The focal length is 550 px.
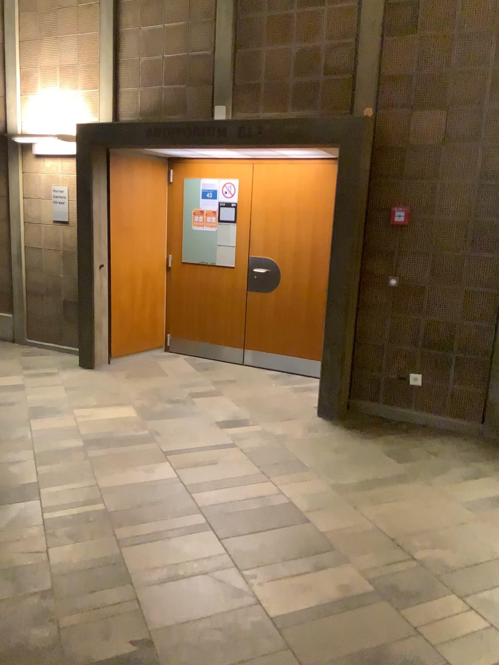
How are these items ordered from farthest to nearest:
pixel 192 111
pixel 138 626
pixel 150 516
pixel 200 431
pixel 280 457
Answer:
pixel 192 111 → pixel 200 431 → pixel 280 457 → pixel 150 516 → pixel 138 626

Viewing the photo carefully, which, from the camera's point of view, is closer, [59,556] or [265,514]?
[59,556]

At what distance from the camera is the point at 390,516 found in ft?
9.53

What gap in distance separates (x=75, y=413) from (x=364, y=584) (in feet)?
8.31

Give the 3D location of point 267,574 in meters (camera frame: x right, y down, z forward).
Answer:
(0.08, 1.07, 2.37)

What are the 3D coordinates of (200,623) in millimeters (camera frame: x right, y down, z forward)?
(-181, 1117, 2064)

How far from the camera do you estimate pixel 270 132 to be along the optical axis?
13.8 feet

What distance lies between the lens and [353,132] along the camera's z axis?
3977 millimetres

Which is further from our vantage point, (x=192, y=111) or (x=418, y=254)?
(x=192, y=111)

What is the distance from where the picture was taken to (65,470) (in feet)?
10.5

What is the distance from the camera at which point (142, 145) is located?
15.6ft

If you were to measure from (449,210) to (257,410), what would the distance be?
2.11m

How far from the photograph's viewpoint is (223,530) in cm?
269

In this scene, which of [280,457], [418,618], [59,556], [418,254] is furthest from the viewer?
[418,254]

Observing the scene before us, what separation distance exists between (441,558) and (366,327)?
2.16 metres

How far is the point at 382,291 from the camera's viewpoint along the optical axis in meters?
4.35

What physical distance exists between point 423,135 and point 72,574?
3.59 meters

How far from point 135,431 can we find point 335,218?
211 cm

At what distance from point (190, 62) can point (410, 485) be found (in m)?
3.82

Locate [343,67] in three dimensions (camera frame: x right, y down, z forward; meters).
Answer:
(0.72, -1.96, 4.20)

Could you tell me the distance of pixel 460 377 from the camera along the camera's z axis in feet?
13.7

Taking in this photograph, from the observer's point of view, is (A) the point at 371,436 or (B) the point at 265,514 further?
(A) the point at 371,436

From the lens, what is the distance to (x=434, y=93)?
3947 mm
